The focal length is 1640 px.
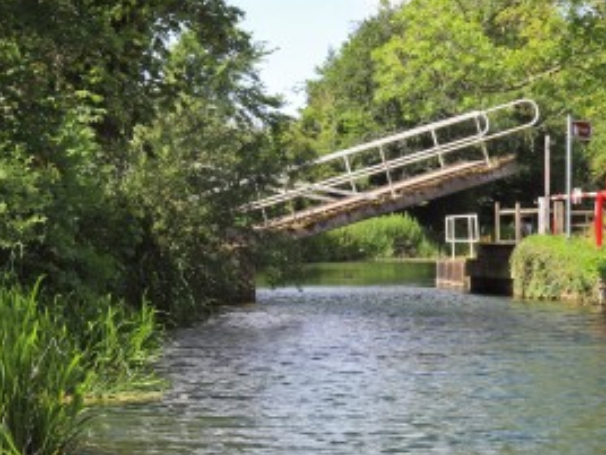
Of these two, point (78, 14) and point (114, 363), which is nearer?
point (114, 363)

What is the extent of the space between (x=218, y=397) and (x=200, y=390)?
66cm

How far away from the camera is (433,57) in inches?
1729

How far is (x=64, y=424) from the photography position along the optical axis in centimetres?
1244

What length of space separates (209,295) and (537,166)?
33752 millimetres

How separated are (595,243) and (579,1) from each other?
239 inches

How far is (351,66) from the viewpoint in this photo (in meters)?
67.8

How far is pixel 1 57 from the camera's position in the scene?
1981 cm

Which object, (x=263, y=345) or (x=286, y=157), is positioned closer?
(x=263, y=345)

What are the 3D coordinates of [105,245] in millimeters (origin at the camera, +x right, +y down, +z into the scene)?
(-3045, 278, 25350)

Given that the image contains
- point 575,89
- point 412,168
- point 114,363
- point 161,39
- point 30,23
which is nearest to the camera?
point 114,363

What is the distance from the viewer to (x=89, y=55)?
74.5ft

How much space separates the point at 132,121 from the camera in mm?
23956

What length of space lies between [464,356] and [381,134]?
41.6 metres

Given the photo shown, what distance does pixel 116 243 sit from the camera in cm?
2633

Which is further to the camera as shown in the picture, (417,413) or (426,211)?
(426,211)

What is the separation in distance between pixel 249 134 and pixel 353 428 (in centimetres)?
1874

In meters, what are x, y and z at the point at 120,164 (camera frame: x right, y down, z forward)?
(-3.27, -1.14, 29.57)

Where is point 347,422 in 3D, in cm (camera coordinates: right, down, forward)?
(44, 192, 1617)

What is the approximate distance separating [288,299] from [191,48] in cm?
1214

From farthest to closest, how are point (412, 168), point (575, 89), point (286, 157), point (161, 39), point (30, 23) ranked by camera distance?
point (412, 168) → point (575, 89) → point (286, 157) → point (161, 39) → point (30, 23)

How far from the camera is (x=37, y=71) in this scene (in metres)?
22.0

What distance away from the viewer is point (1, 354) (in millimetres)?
10970
